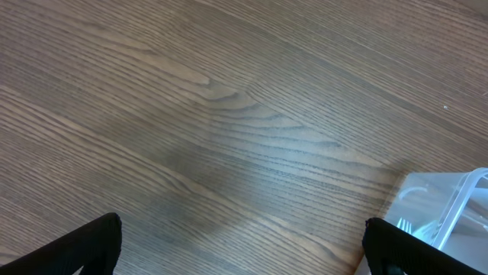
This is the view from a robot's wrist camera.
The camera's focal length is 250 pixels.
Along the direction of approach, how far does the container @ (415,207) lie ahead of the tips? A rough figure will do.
7 in.
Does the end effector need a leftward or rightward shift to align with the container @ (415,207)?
Right.
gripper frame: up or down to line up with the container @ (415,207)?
Down.
